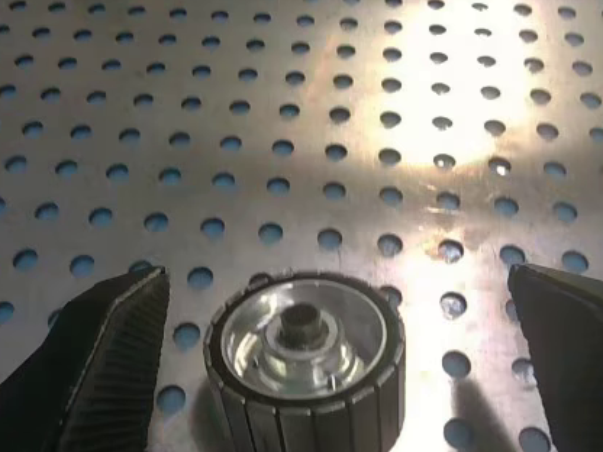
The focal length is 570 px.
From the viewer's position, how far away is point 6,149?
6.35 inches

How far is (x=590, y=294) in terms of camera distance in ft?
0.27

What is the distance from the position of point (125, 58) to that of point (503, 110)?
0.394 ft

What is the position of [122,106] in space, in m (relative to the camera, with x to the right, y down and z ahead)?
(-0.054, -0.036, 0.171)

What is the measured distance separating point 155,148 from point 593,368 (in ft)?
0.40

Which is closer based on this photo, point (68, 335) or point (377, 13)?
point (68, 335)

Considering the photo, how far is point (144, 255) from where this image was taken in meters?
0.14

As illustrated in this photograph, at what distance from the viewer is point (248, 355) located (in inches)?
3.70

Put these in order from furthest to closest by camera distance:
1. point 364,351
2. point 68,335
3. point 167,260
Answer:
point 167,260 → point 364,351 → point 68,335

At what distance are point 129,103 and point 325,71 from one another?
62 millimetres

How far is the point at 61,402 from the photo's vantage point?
6.2 cm

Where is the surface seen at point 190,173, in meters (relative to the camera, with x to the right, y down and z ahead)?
(-0.031, -0.014, 0.156)

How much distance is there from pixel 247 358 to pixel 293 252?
51 millimetres

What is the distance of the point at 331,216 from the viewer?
0.484 feet

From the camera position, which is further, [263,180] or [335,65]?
[335,65]

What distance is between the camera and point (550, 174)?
0.16m

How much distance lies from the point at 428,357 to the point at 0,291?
10.2 centimetres

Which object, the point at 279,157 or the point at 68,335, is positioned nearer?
the point at 68,335

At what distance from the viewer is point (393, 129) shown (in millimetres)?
166

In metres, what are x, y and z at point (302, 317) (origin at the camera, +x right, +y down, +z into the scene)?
(0.000, 0.015, 0.093)

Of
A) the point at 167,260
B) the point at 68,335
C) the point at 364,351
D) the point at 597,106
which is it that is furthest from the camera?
the point at 597,106

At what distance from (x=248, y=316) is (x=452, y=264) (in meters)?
0.06

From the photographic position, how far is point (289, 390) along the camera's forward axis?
0.294 feet
